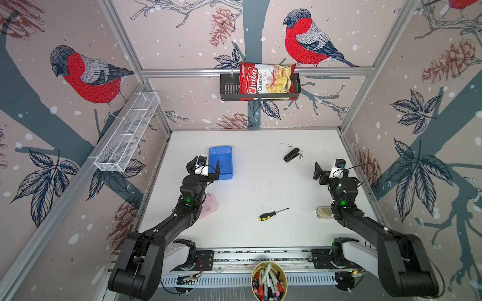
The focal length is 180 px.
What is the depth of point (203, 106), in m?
1.134
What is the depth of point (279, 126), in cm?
125.3
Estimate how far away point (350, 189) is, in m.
0.641
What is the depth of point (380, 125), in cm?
92.4
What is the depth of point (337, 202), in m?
0.669
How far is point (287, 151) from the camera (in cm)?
110.4
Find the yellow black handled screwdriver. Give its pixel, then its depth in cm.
(266, 216), 84.5 cm
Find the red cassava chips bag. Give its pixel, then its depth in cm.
(258, 81), 89.3 cm
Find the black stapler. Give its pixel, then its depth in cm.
(294, 153), 106.0 cm
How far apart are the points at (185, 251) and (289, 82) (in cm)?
83.3
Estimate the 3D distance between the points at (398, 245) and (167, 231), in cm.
59.9
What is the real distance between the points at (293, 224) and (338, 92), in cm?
78.3
